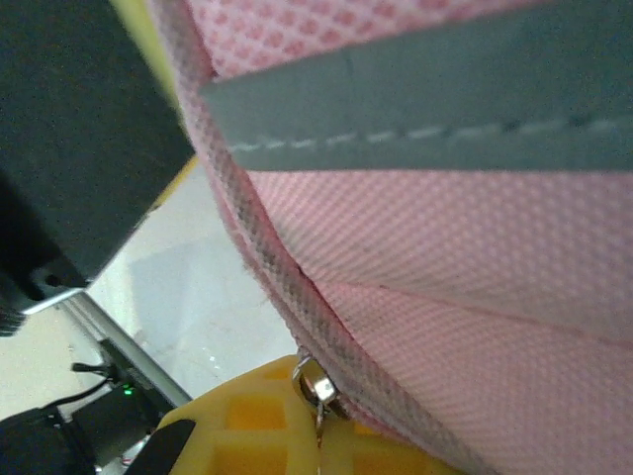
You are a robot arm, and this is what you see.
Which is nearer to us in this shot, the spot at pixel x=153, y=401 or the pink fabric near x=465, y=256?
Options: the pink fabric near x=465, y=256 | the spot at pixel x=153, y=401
the pink fabric near x=465, y=256

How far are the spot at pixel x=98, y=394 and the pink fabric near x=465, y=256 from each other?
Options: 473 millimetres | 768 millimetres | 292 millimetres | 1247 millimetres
473 millimetres

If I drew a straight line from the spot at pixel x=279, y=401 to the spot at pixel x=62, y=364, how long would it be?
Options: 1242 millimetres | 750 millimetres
750 millimetres

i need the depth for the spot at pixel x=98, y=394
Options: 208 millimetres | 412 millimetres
412 millimetres

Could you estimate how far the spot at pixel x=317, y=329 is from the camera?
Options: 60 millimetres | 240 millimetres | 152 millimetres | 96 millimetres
60 millimetres

